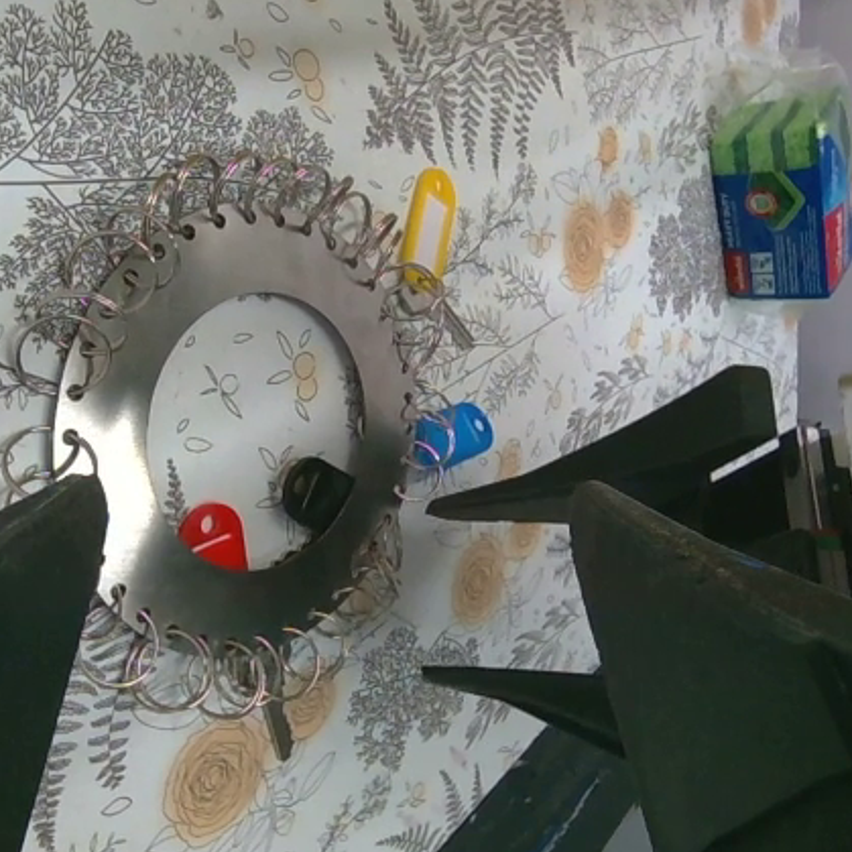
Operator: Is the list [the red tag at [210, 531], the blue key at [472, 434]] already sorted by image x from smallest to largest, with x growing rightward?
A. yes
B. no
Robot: A
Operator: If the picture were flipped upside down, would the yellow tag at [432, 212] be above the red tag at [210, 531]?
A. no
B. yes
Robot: A
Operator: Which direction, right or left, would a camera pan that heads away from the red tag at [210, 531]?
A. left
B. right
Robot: B
